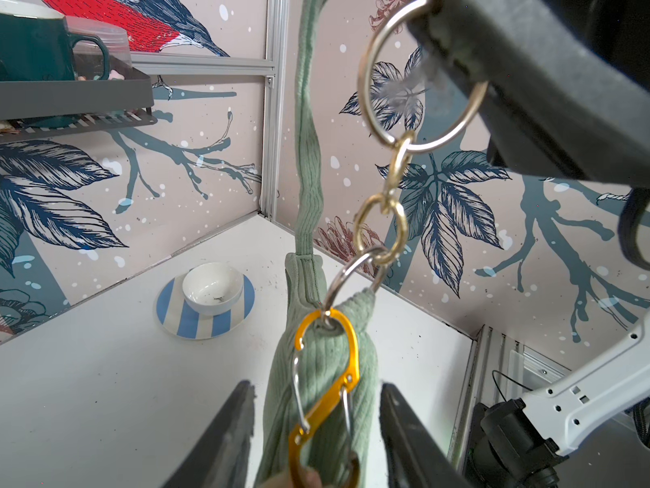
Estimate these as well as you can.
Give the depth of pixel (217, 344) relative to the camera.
54.1 centimeters.
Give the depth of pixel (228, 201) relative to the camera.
87.4 centimeters.
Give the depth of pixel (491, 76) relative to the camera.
6.3 centimeters.
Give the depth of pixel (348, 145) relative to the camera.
72.0 centimeters.
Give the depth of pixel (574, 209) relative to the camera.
51.9 centimeters.
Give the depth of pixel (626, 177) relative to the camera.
7.4 centimeters.
